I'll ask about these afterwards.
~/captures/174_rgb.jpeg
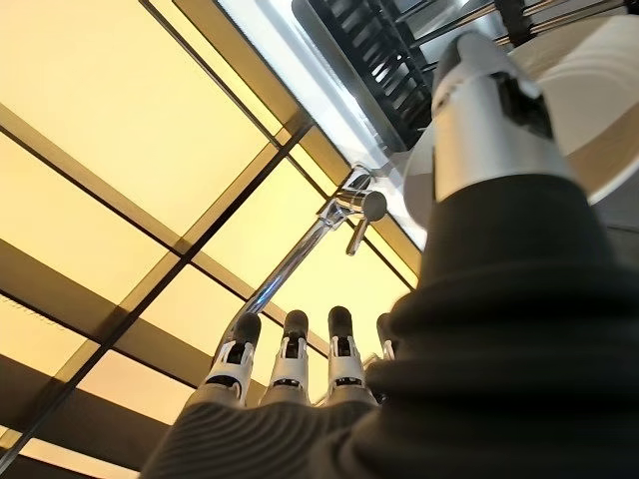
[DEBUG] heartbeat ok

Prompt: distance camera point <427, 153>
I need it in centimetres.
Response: 32.2 cm

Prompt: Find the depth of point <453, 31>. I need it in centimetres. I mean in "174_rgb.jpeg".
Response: 33.1 cm

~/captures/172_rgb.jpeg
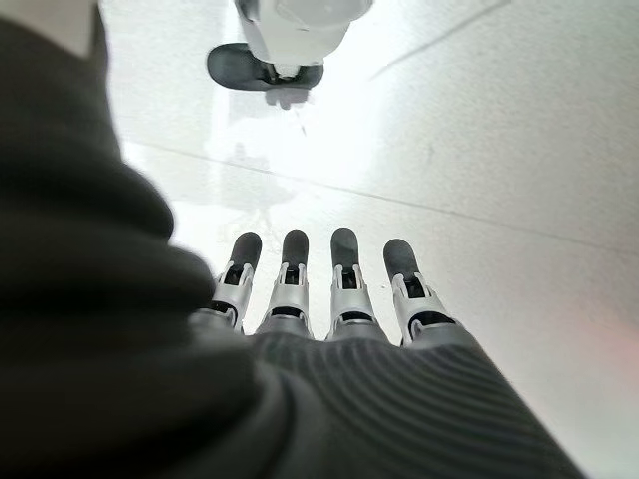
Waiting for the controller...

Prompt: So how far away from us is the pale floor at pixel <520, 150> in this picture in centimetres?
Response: 52.1 cm

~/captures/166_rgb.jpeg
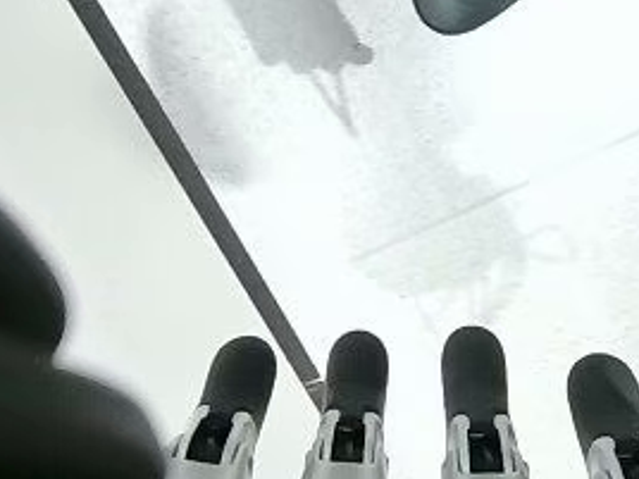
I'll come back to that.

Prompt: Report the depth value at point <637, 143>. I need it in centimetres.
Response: 56.6 cm

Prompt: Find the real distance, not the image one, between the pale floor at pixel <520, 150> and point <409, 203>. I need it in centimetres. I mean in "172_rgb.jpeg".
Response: 20.4 cm

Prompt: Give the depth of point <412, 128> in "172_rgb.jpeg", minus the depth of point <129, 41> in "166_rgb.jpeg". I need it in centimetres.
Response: -8.3 cm

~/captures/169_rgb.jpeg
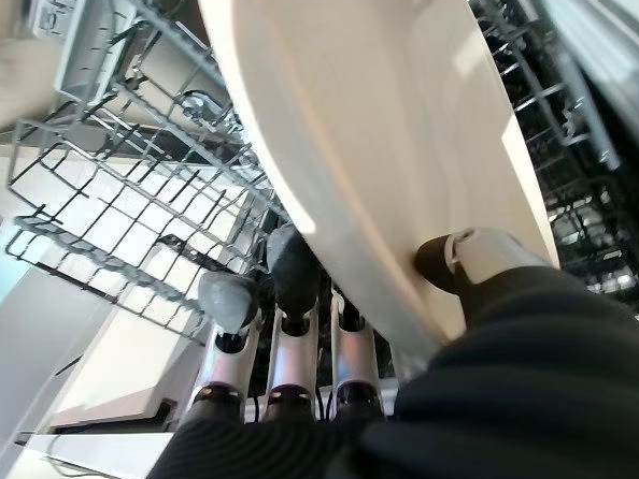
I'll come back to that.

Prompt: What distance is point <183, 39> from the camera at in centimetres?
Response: 24.6 cm

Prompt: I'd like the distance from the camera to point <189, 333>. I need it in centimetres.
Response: 50.3 cm

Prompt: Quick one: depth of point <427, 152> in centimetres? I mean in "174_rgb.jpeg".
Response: 32.2 cm

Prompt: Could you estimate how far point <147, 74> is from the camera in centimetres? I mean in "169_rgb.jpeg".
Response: 33.2 cm

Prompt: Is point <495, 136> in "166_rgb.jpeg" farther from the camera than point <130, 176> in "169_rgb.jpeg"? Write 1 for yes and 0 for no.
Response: 1

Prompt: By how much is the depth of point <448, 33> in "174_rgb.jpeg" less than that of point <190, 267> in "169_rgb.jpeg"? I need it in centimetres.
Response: 21.6 cm

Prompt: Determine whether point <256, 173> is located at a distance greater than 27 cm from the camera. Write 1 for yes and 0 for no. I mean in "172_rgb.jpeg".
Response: 1

